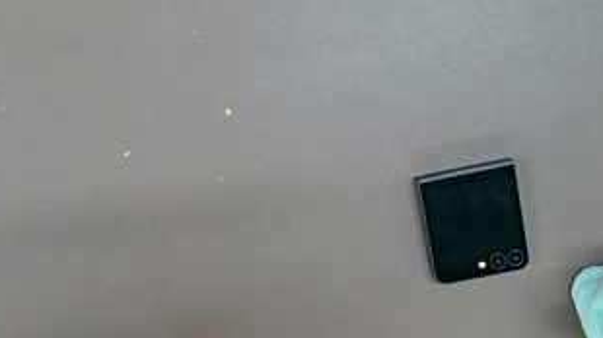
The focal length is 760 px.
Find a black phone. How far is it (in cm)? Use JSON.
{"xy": [469, 206], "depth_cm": 55.3}
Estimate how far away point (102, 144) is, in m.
0.565
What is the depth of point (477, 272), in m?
0.565
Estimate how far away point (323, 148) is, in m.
0.560
